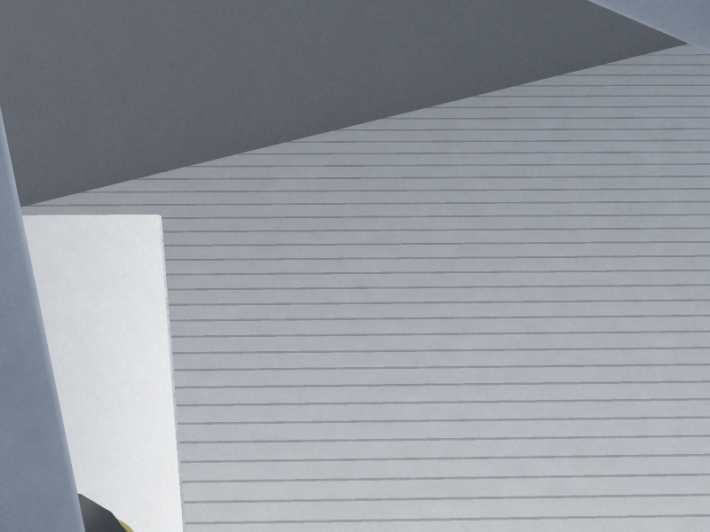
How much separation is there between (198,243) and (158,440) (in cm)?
256.4

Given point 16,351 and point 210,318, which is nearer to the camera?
point 16,351

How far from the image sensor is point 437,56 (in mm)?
5075

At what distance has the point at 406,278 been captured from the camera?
14.373ft

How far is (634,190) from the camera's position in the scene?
4748 mm

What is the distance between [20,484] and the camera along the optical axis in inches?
53.81

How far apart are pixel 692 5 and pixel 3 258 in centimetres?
32.6

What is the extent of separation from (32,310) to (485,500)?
2390 millimetres

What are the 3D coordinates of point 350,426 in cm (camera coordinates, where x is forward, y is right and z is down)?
(390.5, -0.6, 20.4)

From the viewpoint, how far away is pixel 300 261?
443.5cm

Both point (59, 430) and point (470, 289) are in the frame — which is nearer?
point (59, 430)

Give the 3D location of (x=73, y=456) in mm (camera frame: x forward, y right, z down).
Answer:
(1907, -174, 117)

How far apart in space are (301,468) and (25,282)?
2446 millimetres

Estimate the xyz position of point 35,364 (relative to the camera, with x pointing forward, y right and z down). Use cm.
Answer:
(136.2, -14.1, 4.4)

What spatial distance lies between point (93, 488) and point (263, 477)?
74.82 inches

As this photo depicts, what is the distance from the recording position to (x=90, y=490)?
186.2 centimetres

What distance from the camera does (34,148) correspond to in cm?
459.4

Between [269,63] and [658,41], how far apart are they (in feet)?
2.885

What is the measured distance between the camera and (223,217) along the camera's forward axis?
4.591 metres

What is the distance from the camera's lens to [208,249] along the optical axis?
4.468m

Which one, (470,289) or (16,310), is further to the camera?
(470,289)
